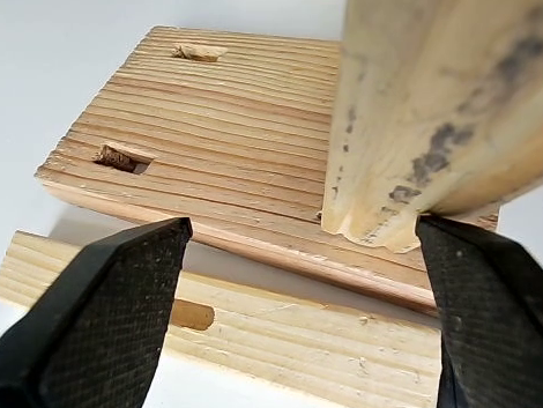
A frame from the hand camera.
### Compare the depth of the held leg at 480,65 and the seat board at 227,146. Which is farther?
The seat board is further.

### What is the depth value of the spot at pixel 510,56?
That's 6.1 centimetres.

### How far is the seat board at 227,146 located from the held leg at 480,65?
approx 13.2 centimetres

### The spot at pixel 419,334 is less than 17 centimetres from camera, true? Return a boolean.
true

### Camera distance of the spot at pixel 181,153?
Maybe 18.4 centimetres.

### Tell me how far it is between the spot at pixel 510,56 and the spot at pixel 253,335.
It comes to 12.6 centimetres.

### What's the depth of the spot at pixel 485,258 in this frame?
About 6.5 centimetres.

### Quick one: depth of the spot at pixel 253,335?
14.3 centimetres, roughly.

